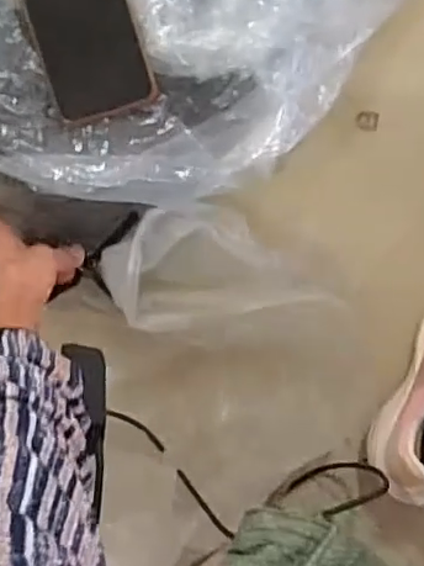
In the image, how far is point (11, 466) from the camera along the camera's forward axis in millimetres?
322

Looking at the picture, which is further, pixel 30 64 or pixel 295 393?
pixel 295 393

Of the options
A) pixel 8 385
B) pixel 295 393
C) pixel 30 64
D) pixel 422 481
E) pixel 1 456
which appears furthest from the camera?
pixel 295 393

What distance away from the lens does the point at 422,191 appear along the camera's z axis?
0.701 m

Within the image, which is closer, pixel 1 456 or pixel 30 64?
pixel 1 456

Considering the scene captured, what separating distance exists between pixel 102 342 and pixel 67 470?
320 mm

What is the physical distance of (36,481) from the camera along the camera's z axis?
0.322 meters

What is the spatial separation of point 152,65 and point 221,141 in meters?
0.077

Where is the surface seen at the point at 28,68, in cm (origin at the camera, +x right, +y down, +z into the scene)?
(-13.8, -16.1, 49.8)

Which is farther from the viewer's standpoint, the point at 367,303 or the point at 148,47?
the point at 367,303

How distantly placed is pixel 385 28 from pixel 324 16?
21.6cm

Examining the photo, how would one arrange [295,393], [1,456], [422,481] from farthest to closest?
[295,393], [422,481], [1,456]

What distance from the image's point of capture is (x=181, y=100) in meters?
0.508

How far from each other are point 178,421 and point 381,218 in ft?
0.927

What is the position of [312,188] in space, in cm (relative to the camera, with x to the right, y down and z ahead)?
(10.1, -9.6, 68.8)

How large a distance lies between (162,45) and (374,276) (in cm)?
32.8

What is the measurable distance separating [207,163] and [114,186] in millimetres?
74

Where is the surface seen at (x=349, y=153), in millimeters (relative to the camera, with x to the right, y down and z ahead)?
(139, -132, 693)

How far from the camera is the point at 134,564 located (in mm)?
534

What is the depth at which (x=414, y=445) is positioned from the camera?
60.8cm

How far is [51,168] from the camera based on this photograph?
0.516 metres

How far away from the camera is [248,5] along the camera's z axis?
0.490 meters

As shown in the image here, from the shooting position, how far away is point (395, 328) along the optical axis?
69.4 centimetres
